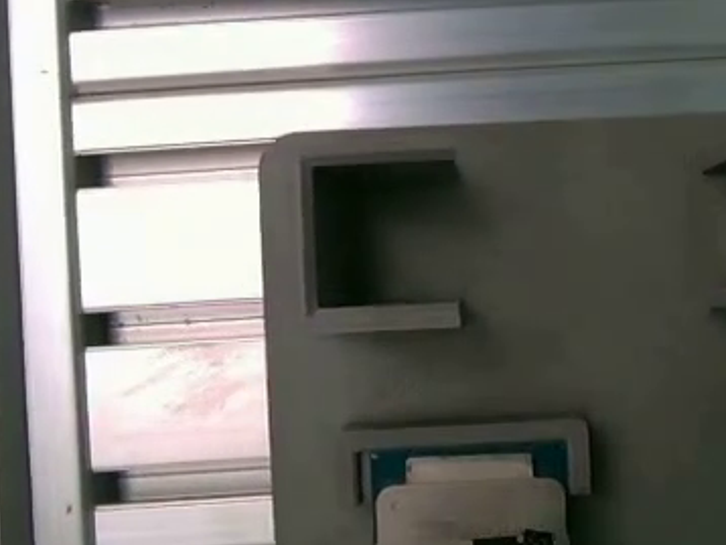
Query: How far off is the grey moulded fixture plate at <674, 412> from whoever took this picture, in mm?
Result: 189
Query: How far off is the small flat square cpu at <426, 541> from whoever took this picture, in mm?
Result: 180
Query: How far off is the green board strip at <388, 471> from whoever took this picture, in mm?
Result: 184
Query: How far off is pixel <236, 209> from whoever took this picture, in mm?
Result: 208
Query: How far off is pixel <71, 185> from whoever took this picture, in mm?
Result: 214
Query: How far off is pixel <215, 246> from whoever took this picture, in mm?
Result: 209
